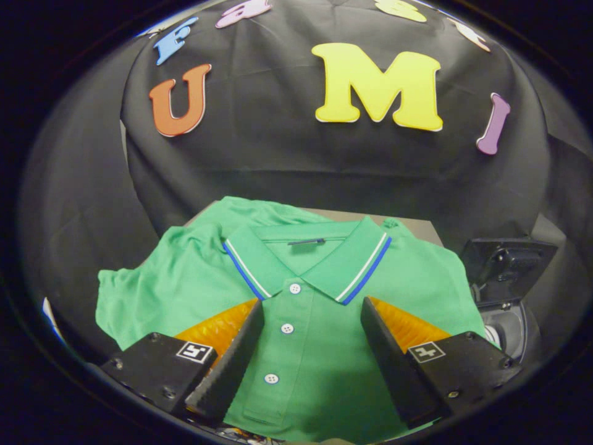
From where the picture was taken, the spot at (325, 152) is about 0.550m away.
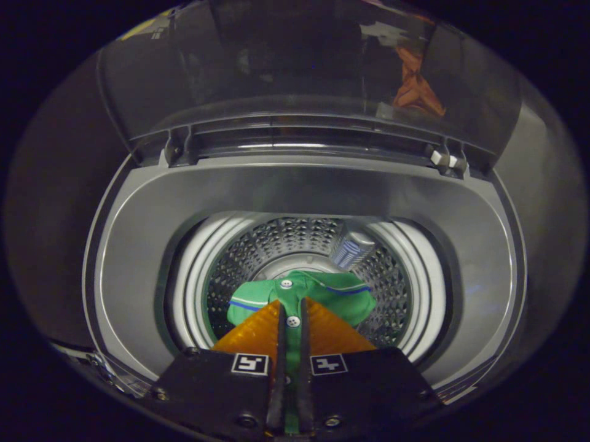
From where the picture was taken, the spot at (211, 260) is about 0.192m away.
